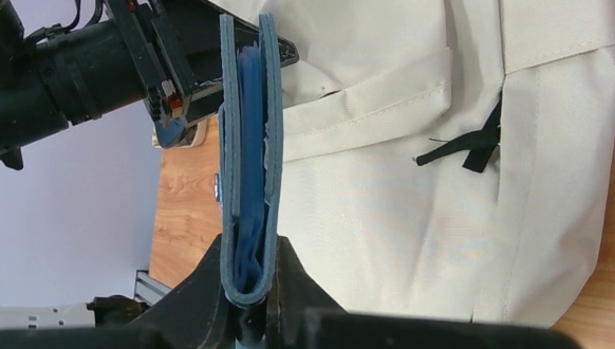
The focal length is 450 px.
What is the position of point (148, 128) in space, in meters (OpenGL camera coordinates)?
(-0.304, 0.088, -0.839)

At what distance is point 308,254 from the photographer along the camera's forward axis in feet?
1.098

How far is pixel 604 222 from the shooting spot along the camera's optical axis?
24.6 centimetres

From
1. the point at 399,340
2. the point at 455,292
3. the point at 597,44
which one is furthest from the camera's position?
the point at 455,292

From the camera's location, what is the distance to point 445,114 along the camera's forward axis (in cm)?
26.9

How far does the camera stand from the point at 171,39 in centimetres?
26.2

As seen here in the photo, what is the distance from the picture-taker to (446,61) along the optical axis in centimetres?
26.0

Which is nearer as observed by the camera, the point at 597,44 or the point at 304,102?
the point at 597,44

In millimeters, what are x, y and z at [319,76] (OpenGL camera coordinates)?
(7, 64, -306)

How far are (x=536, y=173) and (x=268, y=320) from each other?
0.628ft

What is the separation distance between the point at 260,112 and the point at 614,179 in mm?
214

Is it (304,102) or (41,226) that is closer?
(304,102)

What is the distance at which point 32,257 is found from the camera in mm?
717

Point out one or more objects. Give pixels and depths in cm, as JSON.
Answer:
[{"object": "pouch", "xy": [249, 154], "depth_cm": 10.5}]

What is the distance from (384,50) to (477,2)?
0.053m

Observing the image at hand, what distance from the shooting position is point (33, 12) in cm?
73.2

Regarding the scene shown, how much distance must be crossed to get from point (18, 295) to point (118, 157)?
29.5cm

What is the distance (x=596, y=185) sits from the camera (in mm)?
217
